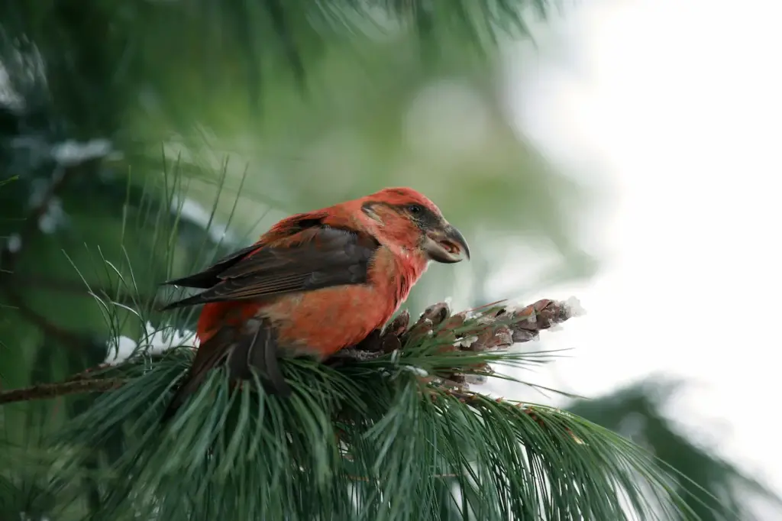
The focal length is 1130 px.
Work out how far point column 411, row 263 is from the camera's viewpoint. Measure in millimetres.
578 mm

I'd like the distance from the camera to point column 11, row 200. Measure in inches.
25.9 in

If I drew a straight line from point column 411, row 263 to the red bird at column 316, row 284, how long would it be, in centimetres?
6.9 cm

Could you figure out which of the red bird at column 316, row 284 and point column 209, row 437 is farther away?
the red bird at column 316, row 284

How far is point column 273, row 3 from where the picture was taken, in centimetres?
60.5 cm

